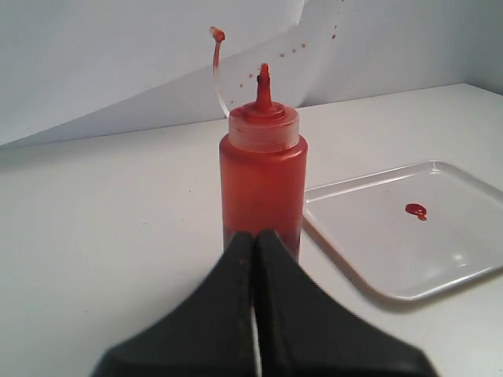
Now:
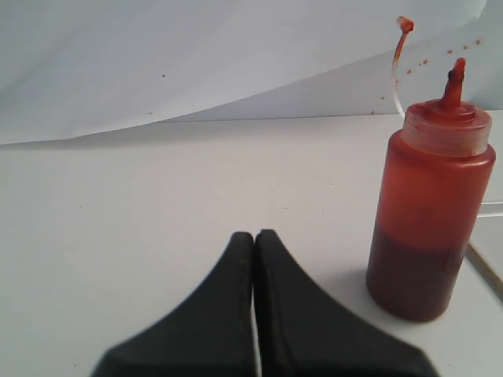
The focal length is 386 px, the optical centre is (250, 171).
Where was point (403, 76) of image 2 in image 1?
[244, 80]
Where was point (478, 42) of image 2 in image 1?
[303, 46]
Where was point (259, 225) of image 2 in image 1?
[118, 245]
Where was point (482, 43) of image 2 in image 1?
[307, 46]
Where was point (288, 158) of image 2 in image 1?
[145, 170]
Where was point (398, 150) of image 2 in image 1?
[228, 152]
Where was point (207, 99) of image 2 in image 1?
[45, 119]
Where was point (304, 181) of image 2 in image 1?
[163, 192]
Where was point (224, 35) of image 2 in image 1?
[53, 49]
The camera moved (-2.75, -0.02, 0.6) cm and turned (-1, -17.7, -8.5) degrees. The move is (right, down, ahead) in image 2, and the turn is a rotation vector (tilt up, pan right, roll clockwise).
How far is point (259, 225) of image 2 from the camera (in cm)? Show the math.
Same point in image 1: (118, 245)
Lens distortion: small
Without the rotation = (118, 245) rotated by (1, 17.7, 8.5) degrees = (234, 223)
Parallax in x = 234 - 259 = -25 px
Pixels from centre = 234 - 250 = -16 px
Depth = (focal length * move right - pixels from centre * move ahead) / parallax = (386 * (-2.75) - (-16) * 0.6) / (-25) = (-1061.5 - (-9.6)) / (-25) = -1051.9 / (-25) = 42.1 cm
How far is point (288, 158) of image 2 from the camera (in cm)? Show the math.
Same point in image 1: (145, 170)
Lens distortion: small
Without the rotation = (145, 170) rotated by (1, 17.7, 8.5) degrees = (268, 157)
Parallax in x = 268 - 288 = -20 px
Pixels from centre = 268 - 250 = 18 px
Depth = (focal length * move right - pixels from centre * move ahead) / parallax = (386 * (-2.75) - 18 * 0.6) / (-20) = (-1061.5 - 10.8) / (-20) = -1072.3 / (-20) = 53.6 cm
